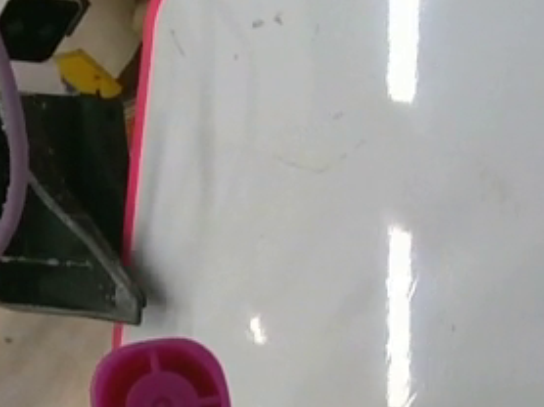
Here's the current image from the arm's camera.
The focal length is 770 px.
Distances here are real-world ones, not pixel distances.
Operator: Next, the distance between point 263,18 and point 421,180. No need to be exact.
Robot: 91 millimeters.
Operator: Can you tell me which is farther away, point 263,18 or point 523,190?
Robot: Point 263,18.
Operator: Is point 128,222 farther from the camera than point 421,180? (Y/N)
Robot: Y.
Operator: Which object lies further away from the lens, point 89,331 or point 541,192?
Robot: Point 89,331.
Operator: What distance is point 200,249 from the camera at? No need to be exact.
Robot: 328 millimeters.
